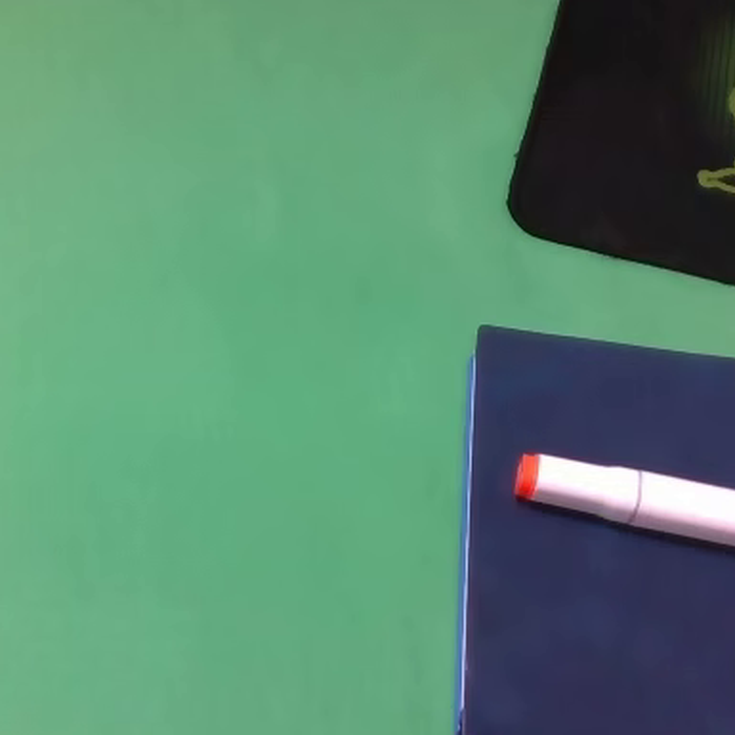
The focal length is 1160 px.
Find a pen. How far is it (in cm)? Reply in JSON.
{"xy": [688, 508], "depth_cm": 37.6}
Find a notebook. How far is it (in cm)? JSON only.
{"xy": [602, 638], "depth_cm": 36.6}
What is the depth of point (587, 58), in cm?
51.7
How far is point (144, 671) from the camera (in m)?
0.37
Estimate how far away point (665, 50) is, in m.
0.52
